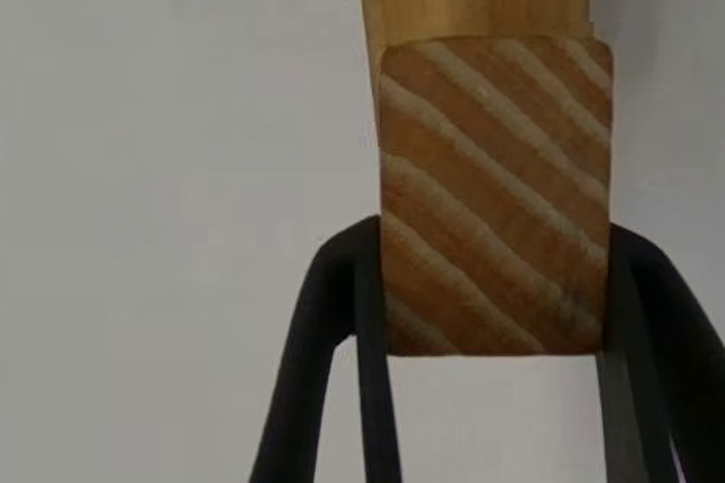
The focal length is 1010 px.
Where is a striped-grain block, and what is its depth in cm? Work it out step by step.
Pixel: (488, 102)
Opposite edges: (493, 36), (493, 354)
Apparent span = 354 - 36 = 318 px
Actual span: about 3.4 cm
Depth = focal length * actual span / apparent span = 1010 * 3.4 / 318 = 10.8 cm
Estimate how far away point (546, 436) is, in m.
0.249
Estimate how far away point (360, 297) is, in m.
0.112
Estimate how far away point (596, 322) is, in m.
0.112
